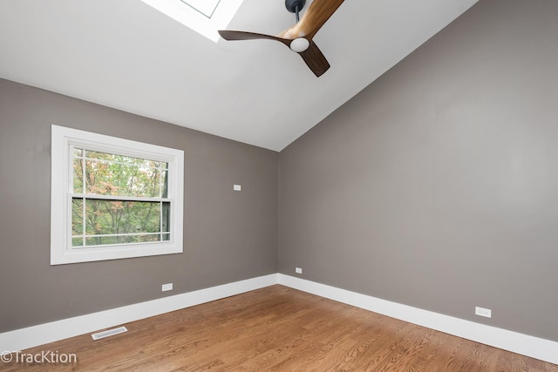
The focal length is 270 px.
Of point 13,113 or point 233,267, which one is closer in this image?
point 13,113

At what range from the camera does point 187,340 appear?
2676 mm

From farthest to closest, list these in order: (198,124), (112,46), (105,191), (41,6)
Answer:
(198,124)
(105,191)
(112,46)
(41,6)

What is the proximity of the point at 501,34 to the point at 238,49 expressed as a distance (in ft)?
8.77

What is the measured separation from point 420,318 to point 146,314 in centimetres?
316

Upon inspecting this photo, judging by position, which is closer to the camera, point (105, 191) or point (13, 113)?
point (13, 113)

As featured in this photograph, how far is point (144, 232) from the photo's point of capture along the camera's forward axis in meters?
3.34

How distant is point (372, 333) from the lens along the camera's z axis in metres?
2.88

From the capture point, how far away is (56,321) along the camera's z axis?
2586 millimetres

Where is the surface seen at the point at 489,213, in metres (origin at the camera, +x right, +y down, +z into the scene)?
(2.12, 0.28, 2.73)

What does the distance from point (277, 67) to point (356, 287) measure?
2.98 meters

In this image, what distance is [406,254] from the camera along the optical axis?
326 cm

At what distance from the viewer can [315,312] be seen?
11.3ft

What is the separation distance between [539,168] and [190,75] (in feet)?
11.5

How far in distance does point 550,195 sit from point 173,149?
398cm

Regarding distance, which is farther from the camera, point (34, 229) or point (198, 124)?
point (198, 124)

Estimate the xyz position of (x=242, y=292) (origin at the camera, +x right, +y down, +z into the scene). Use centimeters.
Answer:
(-56, 164, 419)

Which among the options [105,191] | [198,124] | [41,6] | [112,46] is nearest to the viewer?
[41,6]

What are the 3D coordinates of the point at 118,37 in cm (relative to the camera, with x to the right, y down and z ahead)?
(-137, -126, 230)

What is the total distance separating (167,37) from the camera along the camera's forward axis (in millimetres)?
2410

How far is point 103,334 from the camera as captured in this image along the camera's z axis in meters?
2.72

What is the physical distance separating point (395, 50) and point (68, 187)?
3917mm

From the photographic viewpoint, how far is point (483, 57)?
9.31 feet
